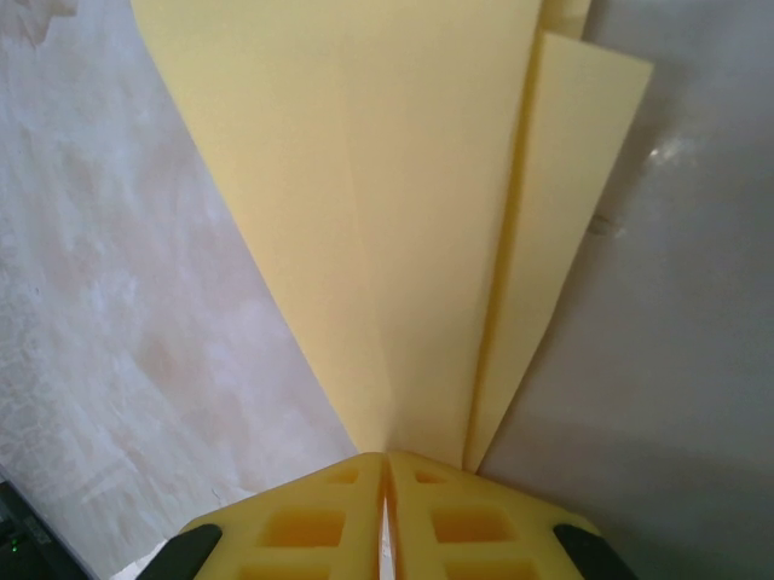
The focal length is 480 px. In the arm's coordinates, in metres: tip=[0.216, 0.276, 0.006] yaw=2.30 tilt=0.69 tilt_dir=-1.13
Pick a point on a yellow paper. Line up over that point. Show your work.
Yellow paper: pixel (587, 90)
Going straight down, the gripper lands at: (390, 474)
Error right in the image ≈ 0.031 m
Error up in the image ≈ 0.068 m
Image right, in the arm's axes = (cos(yaw), sin(yaw)) = (cos(2.30), sin(2.30)) = (-0.666, 0.746)
Image up, in the arm's axes = (-sin(yaw), cos(yaw)) = (-0.746, -0.666)
Move = error right × image right + error up × image up = 0.031 × (-0.666, 0.746) + 0.068 × (-0.746, -0.666) = (-0.071, -0.022) m
Goal = tip + move = (0.216, 0.276) + (-0.071, -0.022) = (0.145, 0.254) m
Distance to move = √((-0.071)² + (-0.022)²) = 0.074 m
Already lined up (within 0.02 m)? 0.074 ≥ 0.02, so no
